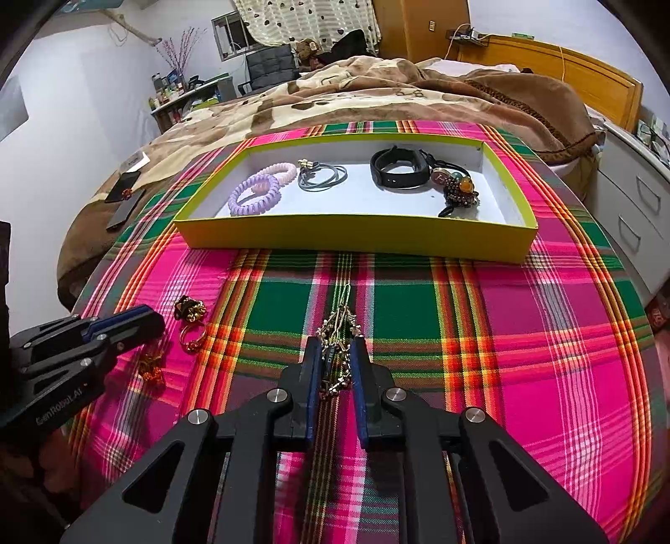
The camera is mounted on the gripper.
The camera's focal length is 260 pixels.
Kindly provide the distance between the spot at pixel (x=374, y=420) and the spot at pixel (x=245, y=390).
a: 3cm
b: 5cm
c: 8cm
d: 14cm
c
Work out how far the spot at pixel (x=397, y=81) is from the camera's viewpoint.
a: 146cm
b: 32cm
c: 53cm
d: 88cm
d
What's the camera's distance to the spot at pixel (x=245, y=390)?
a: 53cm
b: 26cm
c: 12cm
c
